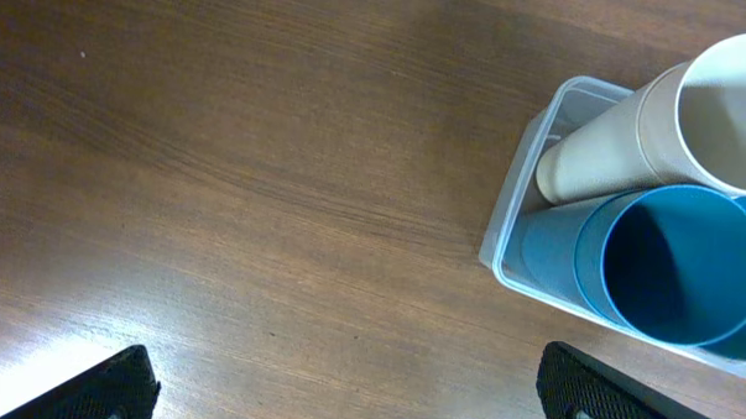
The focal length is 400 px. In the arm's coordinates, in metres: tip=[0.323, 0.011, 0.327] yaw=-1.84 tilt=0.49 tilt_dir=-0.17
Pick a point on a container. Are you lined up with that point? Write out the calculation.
Container: pixel (588, 94)
Where the gripper would land: (367, 264)
Error right in the image ≈ 0.182 m
Error up in the image ≈ 0.148 m
Image right, in the arm's axes = (cos(yaw), sin(yaw)) = (cos(-1.84), sin(-1.84)) = (-0.266, -0.964)
Image up, in the arm's axes = (-sin(yaw), cos(yaw)) = (0.964, -0.266)
Move = error right * image right + error up * image up = 0.182 * (-0.266, -0.964) + 0.148 * (0.964, -0.266) = (0.094, -0.215) m
Goal = tip + move = (0.323, 0.011) + (0.094, -0.215) = (0.417, -0.204) m
Length of the move = sqrt(0.094^2 + (-0.215)^2) = 0.235 m
Lined up (within 0.02 m)? 0.235 >= 0.02, so no
